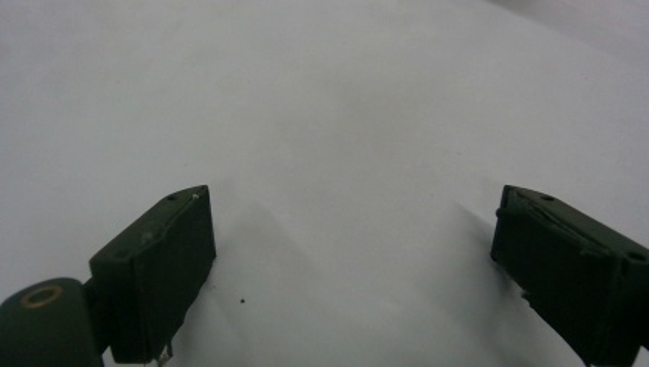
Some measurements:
the spot at pixel (31, 43) depth estimate: 14.4 cm
closest to lens, the spot at pixel (245, 83) or the spot at pixel (296, 300): the spot at pixel (296, 300)
lens-to-spot at pixel (253, 211) distance: 10.7 cm
depth of the spot at pixel (49, 141): 12.0 cm
the spot at pixel (100, 172) range from camera: 11.4 cm
estimated 3D distance, the spot at pixel (525, 276) to the spot at pixel (31, 43): 20.5 cm
the spot at pixel (525, 276) distance from viewpoint: 7.8 cm
distance the spot at pixel (100, 172) to the spot at pixel (253, 211): 5.6 cm
